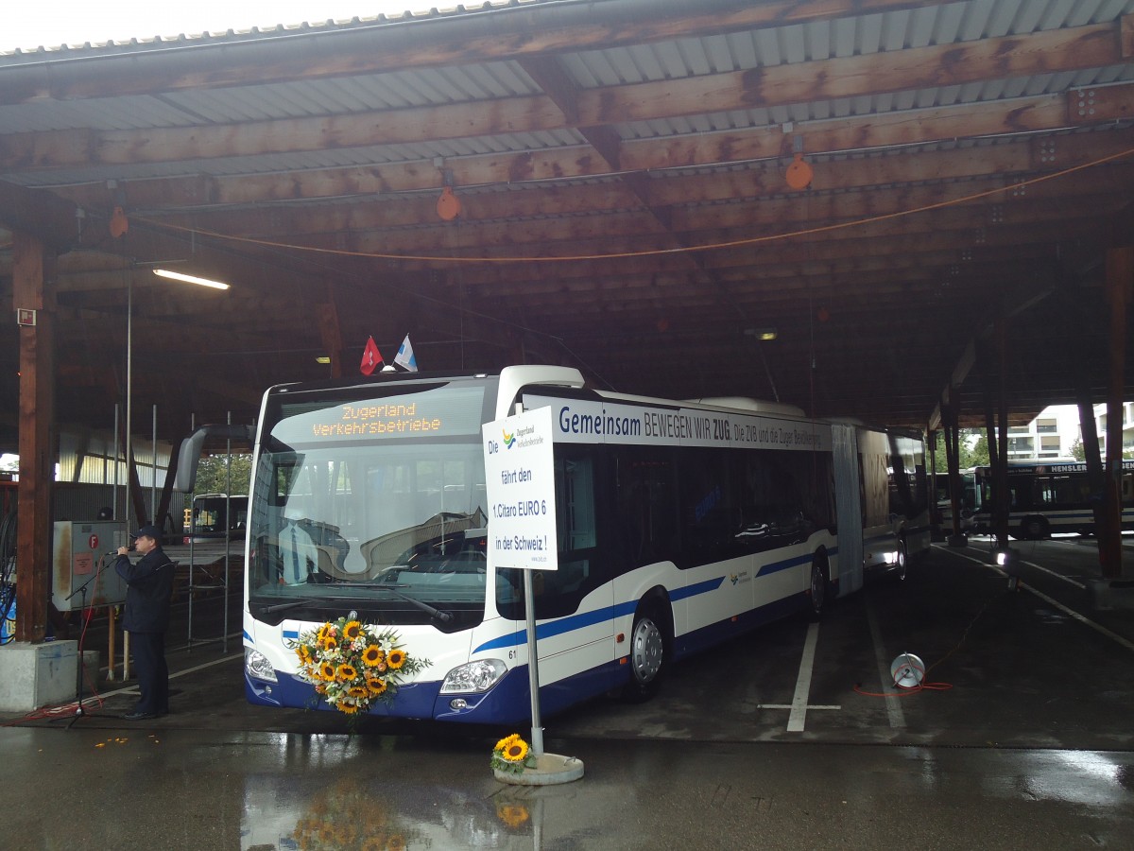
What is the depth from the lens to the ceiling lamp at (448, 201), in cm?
1084.4
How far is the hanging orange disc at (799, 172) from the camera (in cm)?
985.2
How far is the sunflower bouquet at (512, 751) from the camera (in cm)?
657.4
